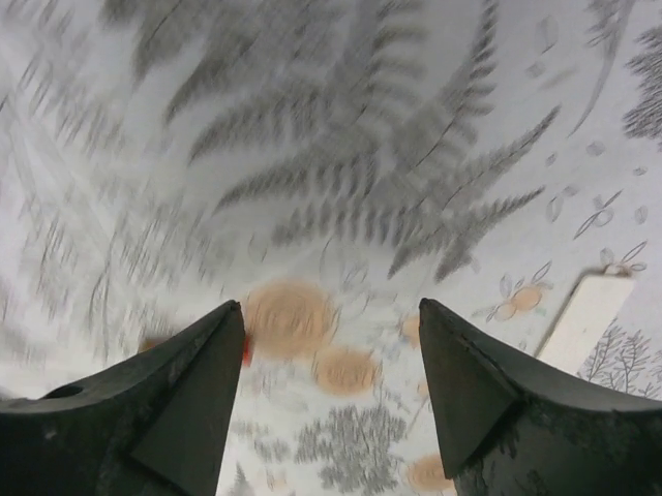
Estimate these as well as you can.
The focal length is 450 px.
Depth reading at point (273, 218)? (Unit: millimeters) A rough figure will do. -> approximately 150 millimeters
Which is farther out, point (384, 392) or point (227, 224)? -> point (384, 392)
Compute the depth of point (330, 363) in camera coordinates. (Unit: millimeters) A rough figure will do. -> approximately 191 millimeters
need distance point (227, 224) to point (420, 413)
(Unit: millimeters) A rough figure will do. -> approximately 137 millimeters
depth of point (420, 413)
(Unit: millimeters) A rough figure will do. -> approximately 218 millimeters
Estimate the distance from the camera to point (479, 110). (Unit: millimeters) A rough figure will do. -> approximately 136 millimeters
Depth to point (204, 406), please. (Unit: millimeters) A rough figure will do. -> approximately 104 millimeters
